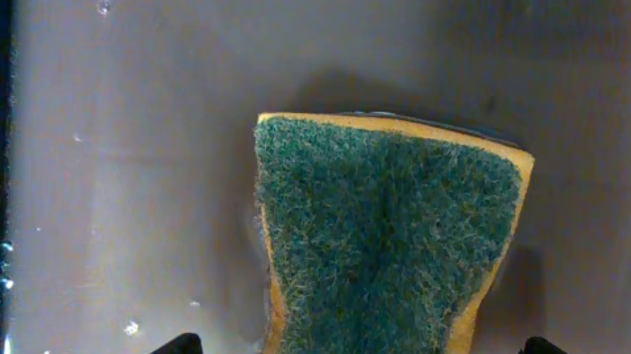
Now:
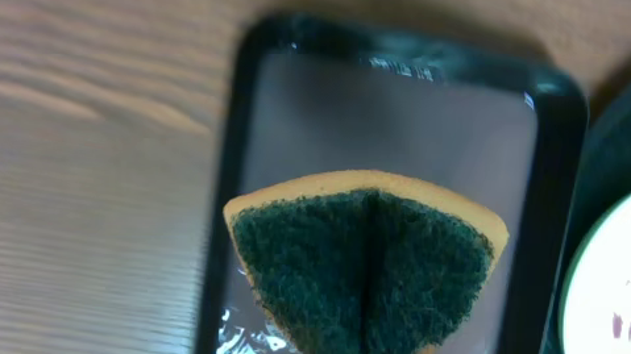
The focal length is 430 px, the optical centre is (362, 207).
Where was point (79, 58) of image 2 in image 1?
out of view
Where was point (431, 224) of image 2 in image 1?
moved
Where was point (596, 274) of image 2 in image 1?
out of view
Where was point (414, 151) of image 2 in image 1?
[406, 17]
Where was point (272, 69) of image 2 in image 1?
out of view
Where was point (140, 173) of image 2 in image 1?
out of view
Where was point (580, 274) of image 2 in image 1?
out of view
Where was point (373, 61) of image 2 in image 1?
out of view
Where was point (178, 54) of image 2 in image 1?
out of view
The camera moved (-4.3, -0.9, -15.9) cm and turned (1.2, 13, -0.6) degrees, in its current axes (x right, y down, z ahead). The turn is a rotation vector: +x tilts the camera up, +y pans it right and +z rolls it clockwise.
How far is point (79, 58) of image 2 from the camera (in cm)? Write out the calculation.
Match in image 1: out of view, so can't triangulate
Depth by eye ~ 23.4 cm
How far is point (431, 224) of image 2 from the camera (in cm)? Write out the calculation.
Match in image 1: it moved, so can't triangulate
Depth by eye ~ 8.7 cm
